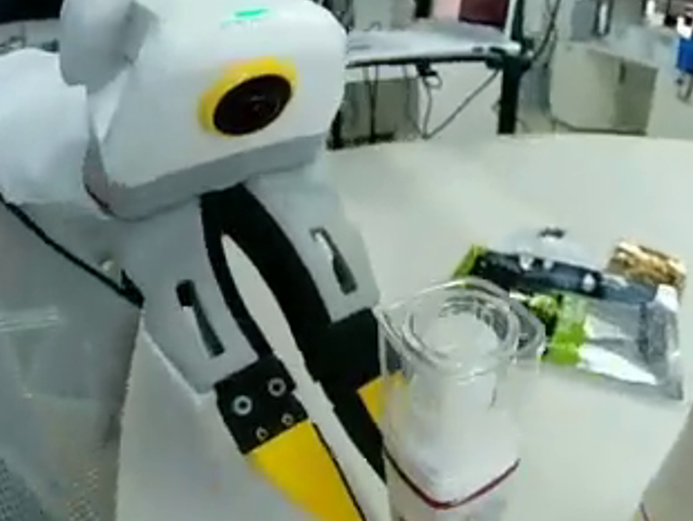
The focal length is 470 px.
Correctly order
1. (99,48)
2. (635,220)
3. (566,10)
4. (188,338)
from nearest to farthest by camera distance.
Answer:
(99,48)
(188,338)
(635,220)
(566,10)

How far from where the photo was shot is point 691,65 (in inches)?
86.75

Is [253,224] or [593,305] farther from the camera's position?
[593,305]

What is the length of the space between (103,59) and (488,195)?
0.394 m

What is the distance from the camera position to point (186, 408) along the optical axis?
0.241 meters

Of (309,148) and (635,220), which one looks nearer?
(309,148)

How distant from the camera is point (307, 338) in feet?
0.544

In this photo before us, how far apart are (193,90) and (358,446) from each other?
0.124 meters

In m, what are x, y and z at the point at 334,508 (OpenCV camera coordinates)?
(-0.006, 0.073, 0.128)

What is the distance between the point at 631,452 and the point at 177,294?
0.205 m

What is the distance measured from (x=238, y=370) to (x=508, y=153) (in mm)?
520

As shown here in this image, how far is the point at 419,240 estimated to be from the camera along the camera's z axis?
0.376m

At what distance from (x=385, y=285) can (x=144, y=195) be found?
0.699 feet

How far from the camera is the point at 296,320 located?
17.1 centimetres

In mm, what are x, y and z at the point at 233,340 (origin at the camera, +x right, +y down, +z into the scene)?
(-34, 23, 138)

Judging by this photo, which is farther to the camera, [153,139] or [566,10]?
[566,10]

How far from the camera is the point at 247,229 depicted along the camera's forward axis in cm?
17.3

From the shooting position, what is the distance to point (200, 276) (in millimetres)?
143

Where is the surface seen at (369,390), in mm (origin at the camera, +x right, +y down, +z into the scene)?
(7, 43, 152)

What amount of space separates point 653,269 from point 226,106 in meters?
0.340

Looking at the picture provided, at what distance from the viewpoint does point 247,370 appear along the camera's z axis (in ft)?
0.442

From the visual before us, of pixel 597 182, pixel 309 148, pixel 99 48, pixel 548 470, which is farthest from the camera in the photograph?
pixel 597 182

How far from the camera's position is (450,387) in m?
0.083
